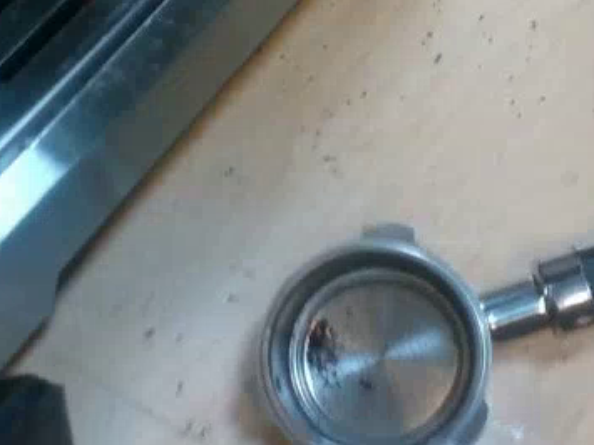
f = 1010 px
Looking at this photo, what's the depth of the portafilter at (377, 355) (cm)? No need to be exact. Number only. 29
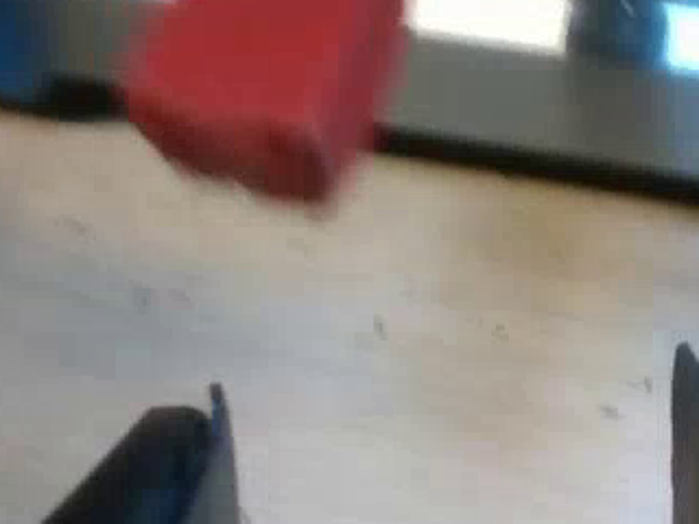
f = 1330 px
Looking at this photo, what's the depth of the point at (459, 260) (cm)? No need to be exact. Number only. 29
